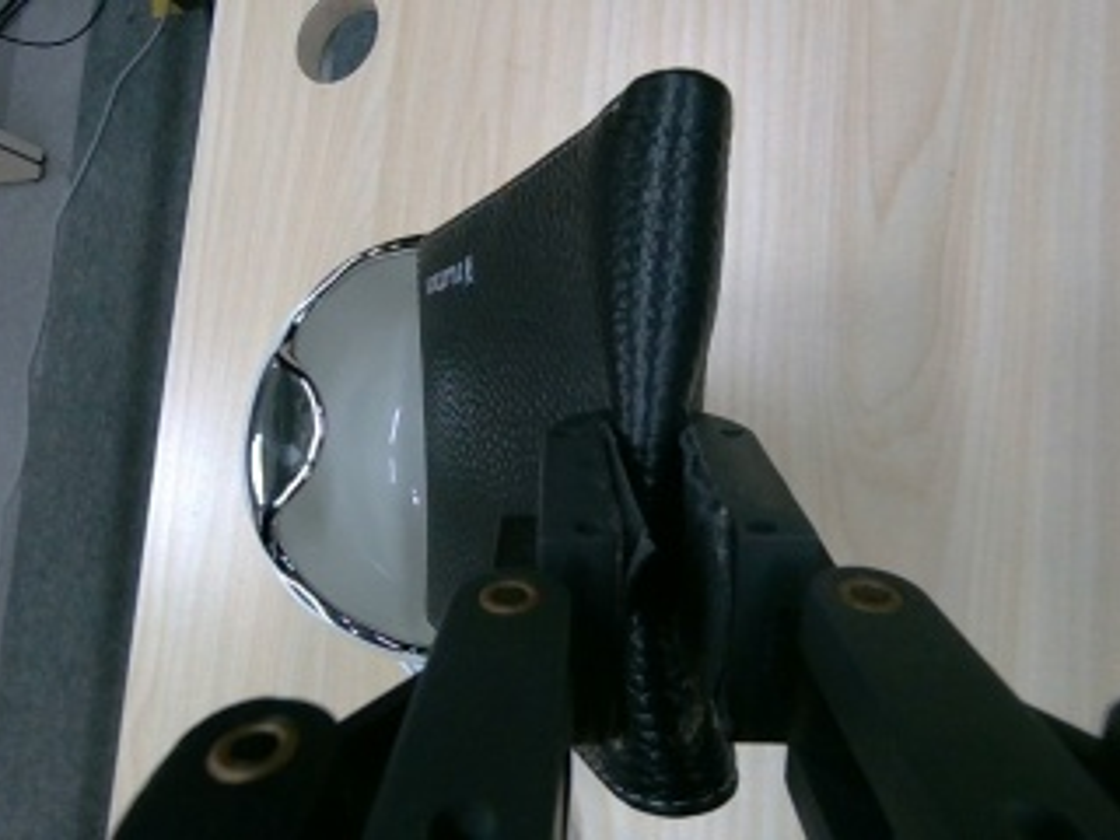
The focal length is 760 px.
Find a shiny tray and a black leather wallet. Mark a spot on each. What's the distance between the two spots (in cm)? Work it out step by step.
Shiny tray: at (348, 474), depth ≈ 21.6 cm
Black leather wallet: at (593, 330), depth ≈ 11.8 cm
Gap in the image plane ≈ 7.4 cm
Depth gap = 21.6 - 11.8 = 9.8 cm
Distance = √(gap in the image plane² + depth gap²) = √(7.4² + 9.8²) = 12.3 cm
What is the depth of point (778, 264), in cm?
29.3
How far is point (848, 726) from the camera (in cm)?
6.2
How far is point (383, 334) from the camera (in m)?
0.23
